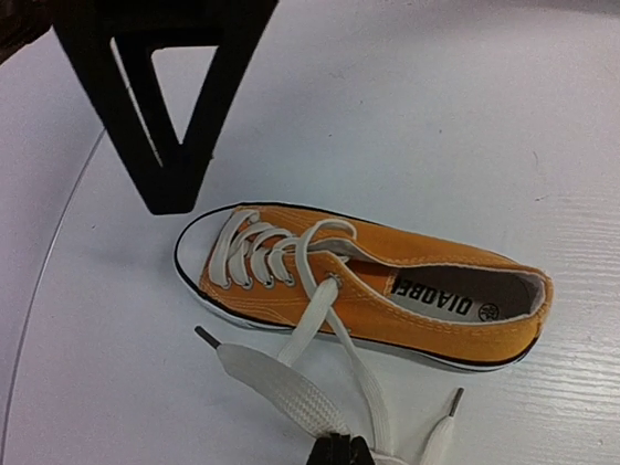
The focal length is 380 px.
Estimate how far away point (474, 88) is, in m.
0.27
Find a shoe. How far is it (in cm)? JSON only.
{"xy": [455, 303], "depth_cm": 20.0}
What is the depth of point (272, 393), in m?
0.10
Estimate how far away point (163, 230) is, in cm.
33.0
